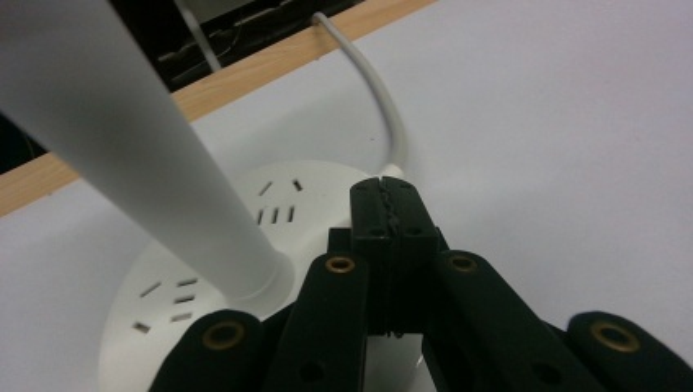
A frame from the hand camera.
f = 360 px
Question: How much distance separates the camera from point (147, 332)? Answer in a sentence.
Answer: It's about 11.4 centimeters away.

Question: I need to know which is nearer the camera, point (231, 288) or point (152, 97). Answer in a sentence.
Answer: Point (152, 97) is closest.

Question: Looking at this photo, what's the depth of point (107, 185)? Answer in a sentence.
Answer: It's roughly 6.5 centimeters from the lens.

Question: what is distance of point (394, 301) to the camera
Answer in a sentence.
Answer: I'd estimate 7.4 centimeters.

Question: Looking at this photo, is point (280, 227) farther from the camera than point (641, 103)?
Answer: no

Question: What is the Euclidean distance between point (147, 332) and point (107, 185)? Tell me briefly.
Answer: Somewhere around 6.9 centimeters.

